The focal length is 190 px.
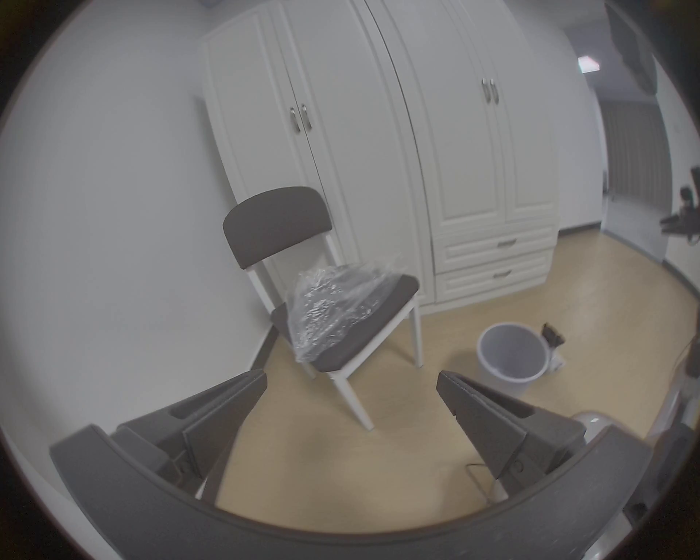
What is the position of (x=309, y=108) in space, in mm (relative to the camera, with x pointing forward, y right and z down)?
(552, -151, -652)

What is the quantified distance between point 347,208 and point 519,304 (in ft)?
3.402

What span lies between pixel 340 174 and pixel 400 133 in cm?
28.2

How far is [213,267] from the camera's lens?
2.584 ft

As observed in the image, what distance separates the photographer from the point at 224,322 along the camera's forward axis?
0.796 meters

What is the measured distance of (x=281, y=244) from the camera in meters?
0.615

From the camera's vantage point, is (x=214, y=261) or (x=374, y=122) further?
(x=214, y=261)

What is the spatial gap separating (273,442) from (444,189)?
49.00 inches

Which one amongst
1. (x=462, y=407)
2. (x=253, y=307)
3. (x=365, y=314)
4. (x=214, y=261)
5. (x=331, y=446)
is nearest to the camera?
(x=462, y=407)

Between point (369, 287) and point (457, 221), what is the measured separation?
55.8 centimetres

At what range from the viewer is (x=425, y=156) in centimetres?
62.3

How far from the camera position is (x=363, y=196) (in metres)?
0.718

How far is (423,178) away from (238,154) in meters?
0.773

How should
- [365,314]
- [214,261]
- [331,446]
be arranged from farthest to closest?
[214,261]
[331,446]
[365,314]

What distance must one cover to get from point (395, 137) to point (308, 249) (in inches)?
22.99

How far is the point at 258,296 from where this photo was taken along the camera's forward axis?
1.105 m

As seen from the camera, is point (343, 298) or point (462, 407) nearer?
point (462, 407)

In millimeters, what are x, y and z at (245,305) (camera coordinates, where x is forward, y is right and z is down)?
(973, -582, 138)

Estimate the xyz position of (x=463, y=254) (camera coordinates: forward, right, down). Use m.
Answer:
(0.798, 0.532, -0.123)

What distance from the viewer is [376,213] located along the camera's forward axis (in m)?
0.748

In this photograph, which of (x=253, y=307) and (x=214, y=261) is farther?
(x=253, y=307)

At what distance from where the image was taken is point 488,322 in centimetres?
80.5

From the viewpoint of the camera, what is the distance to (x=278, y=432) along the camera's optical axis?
62.3 centimetres
